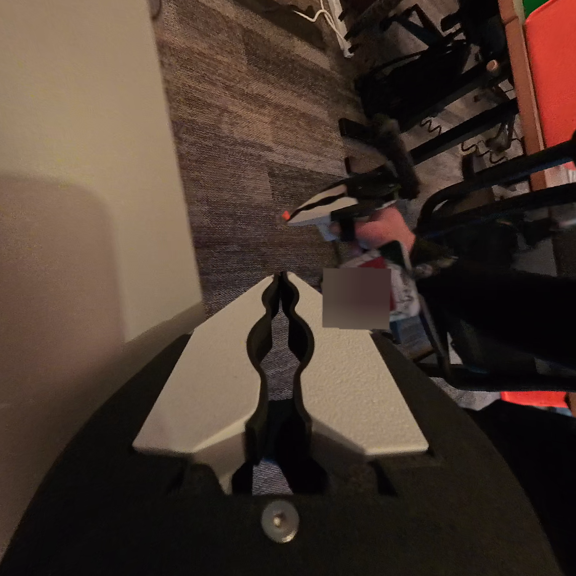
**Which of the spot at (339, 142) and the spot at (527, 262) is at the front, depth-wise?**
The spot at (527, 262).

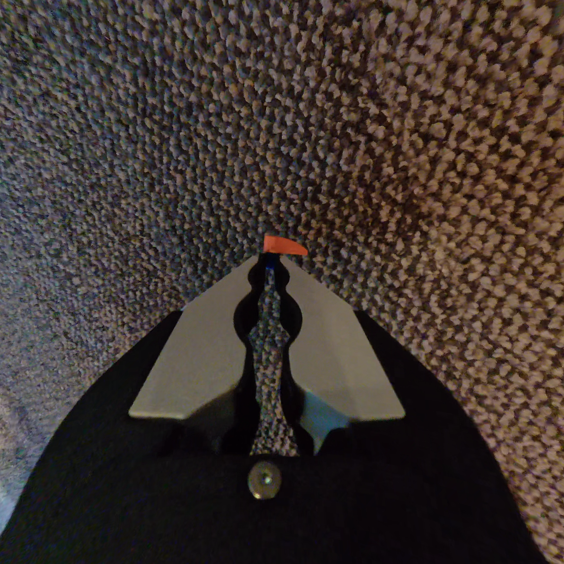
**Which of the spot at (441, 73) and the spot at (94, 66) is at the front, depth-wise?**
The spot at (441, 73).

